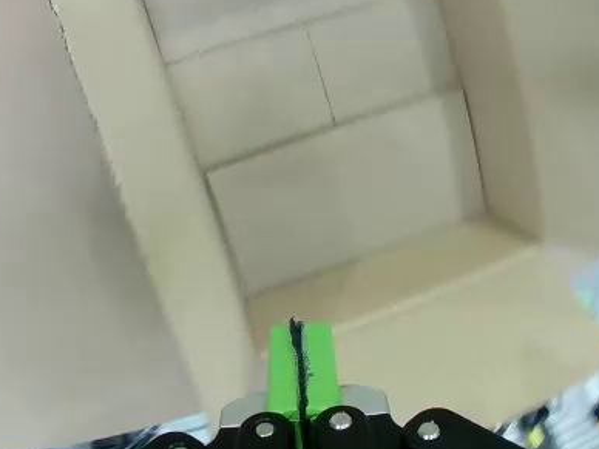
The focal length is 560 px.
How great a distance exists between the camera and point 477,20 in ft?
1.355

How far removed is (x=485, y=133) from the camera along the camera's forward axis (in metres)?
0.483

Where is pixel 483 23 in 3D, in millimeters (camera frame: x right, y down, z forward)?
(148, -155, 406)

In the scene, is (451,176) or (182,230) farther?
(451,176)

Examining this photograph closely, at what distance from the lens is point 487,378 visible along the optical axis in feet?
1.188

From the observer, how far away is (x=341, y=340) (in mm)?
419

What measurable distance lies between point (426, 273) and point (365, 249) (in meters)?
0.077

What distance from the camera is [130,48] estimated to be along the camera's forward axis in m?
0.314

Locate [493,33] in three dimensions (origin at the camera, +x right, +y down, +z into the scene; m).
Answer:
(0.153, -0.145, 0.399)

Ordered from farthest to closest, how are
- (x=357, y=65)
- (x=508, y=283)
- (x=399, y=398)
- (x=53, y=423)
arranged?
1. (x=53, y=423)
2. (x=357, y=65)
3. (x=508, y=283)
4. (x=399, y=398)

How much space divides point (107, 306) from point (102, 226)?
0.079m

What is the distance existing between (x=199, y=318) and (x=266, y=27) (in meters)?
0.258

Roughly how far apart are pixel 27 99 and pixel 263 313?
276 mm

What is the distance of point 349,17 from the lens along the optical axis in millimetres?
457

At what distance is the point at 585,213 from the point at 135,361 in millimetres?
420

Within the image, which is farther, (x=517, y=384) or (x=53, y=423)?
(x=53, y=423)

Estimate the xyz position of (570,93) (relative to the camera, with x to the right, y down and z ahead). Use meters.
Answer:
(0.192, -0.089, 0.355)

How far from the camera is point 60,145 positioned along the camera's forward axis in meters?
0.446

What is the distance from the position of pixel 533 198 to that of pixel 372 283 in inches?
6.01

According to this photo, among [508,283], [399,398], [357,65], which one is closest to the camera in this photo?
[399,398]

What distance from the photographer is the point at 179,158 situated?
374 millimetres

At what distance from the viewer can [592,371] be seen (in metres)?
0.343

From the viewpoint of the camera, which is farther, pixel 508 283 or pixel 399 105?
pixel 399 105
